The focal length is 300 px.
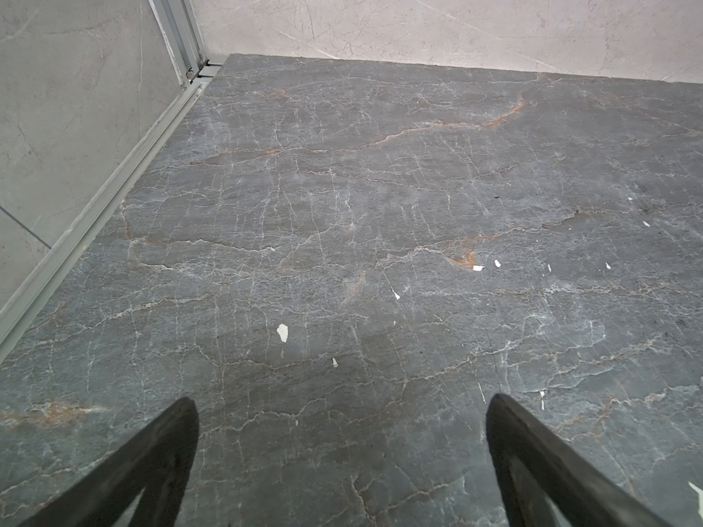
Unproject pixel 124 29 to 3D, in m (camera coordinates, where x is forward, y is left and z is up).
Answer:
(0.294, 0.240, 0.231)

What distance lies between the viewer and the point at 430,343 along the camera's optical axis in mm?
170

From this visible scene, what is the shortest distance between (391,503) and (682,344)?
18.2 centimetres

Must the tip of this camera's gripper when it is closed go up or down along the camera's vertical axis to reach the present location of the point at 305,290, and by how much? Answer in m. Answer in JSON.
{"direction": "up", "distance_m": 0.031}

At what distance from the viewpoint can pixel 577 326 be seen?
0.18 m

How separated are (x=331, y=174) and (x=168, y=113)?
0.23m

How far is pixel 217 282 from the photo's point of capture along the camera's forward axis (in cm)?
18.7

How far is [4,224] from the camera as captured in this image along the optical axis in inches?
8.44

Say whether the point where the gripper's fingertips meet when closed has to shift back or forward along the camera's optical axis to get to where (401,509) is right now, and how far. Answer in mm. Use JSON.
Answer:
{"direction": "forward", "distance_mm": 35}

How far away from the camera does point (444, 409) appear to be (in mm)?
153

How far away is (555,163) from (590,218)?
2.34 inches

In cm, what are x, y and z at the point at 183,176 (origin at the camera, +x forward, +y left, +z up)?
(23.8, 13.9, 6.8)

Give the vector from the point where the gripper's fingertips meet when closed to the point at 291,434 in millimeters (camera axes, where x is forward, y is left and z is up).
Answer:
(48, 25, -30)

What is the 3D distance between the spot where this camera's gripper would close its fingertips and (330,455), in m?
0.06

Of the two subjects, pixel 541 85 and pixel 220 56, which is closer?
pixel 541 85

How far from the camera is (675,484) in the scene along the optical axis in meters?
0.14

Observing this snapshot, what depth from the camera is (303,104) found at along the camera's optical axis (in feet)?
0.97

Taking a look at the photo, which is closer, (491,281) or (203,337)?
(203,337)

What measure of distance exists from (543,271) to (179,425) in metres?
0.21

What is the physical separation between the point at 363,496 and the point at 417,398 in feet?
0.15

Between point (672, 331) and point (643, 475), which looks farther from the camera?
point (672, 331)

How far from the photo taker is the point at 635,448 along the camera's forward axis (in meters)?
0.15

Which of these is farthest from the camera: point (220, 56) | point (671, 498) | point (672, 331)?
point (220, 56)

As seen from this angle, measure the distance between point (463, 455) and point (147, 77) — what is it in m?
0.45

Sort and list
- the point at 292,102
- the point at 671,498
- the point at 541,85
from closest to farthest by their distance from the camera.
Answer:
1. the point at 671,498
2. the point at 292,102
3. the point at 541,85

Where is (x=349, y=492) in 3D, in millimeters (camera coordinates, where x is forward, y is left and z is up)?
(134, 1, -94)

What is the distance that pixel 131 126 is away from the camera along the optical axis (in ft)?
1.03
